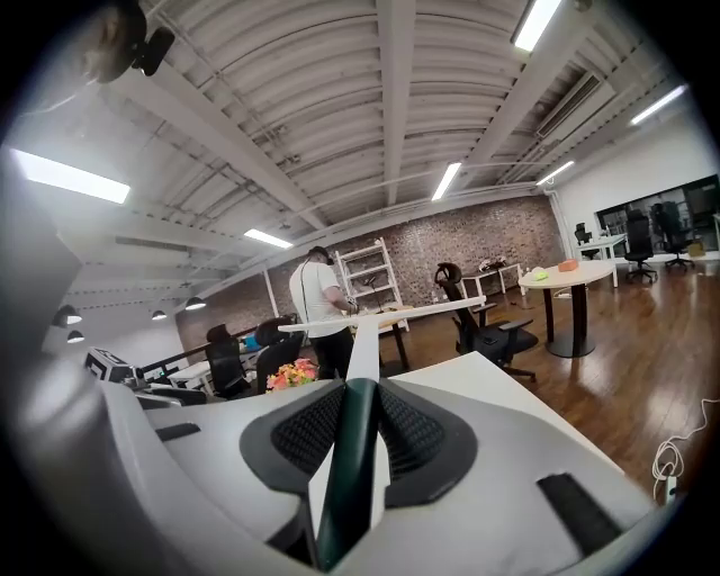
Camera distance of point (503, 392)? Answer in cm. Approximately 33.7 centimetres
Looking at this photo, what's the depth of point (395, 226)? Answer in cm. Approximately 382.8 centimetres
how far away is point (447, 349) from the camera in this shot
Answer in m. Approximately 2.203 metres
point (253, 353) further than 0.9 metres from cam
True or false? True
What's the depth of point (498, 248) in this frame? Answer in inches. Approximately 142.4 inches
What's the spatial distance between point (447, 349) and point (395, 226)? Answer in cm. Approximately 287.5 centimetres
